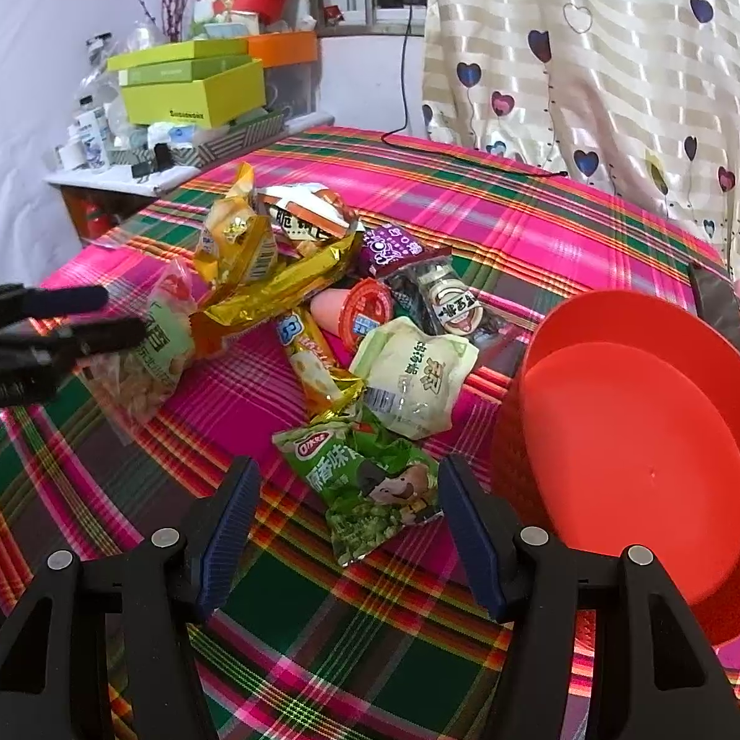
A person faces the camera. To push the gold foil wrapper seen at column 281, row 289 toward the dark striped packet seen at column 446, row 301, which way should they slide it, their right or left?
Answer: left
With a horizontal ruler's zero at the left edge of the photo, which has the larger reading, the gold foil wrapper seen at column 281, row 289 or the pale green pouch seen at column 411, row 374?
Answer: the pale green pouch
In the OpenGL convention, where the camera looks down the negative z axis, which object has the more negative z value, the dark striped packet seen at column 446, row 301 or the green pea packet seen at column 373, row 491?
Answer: the dark striped packet
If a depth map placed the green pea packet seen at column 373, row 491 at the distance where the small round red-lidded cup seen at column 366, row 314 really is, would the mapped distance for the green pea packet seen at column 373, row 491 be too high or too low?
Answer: too high
